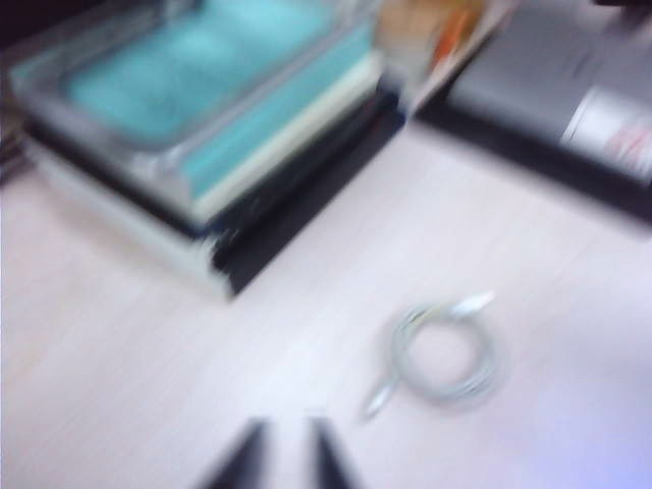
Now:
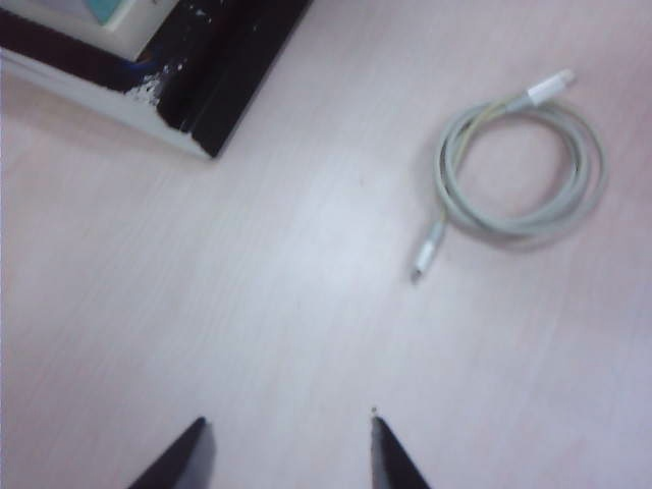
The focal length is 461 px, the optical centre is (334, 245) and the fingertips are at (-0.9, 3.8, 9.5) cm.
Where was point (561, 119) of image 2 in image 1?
[480, 325]
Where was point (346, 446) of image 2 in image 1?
out of view
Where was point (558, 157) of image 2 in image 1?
[476, 350]
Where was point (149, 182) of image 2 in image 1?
[176, 306]
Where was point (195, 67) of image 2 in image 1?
[243, 235]
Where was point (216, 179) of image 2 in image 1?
[229, 315]
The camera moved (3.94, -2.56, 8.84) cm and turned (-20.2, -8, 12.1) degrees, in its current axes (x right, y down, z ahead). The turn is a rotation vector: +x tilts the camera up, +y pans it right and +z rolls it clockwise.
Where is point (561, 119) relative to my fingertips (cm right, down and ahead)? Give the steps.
In image 1: (480, 325)
Lens distortion: small
Without the rotation = (480, 325) rotated by (20.2, 8, -12.1) degrees = (554, 119)
Shift in x = 554 - 561 = -7 px, too small to triangulate
Depth by eye ≈ 24.5 cm
Right of the camera = (x - centre x) · depth / focal length = (561 - 334) · 24.5 / 461 = 12.1 cm
Down from the camera = (y - centre y) · depth / focal length = (119 - 245) · 24.5 / 461 = -6.7 cm
Offset = (right, down, depth) - fingertips = (12.1, -6.7, 24.5) - (-0.9, 3.8, 9.5) = (13.0, -10.5, 15.0) cm
Would closing now pinch that exact spot? no
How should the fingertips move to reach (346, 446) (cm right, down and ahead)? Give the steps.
In image 1: out of view, so can't triangulate
Depth by eye ≈ 21.3 cm
Right of the camera = (x - centre x) · depth / focal length = (346 - 334) · 21.3 / 461 = 0.6 cm
Down from the camera = (y - centre y) · depth / focal length = (446 - 245) · 21.3 / 461 = 9.3 cm
Offset = (right, down, depth) - fingertips = (0.6, 9.3, 21.3) - (-0.9, 3.8, 9.5) = (1.5, 5.5, 11.8) cm
Would closing now pinch that exact spot? no
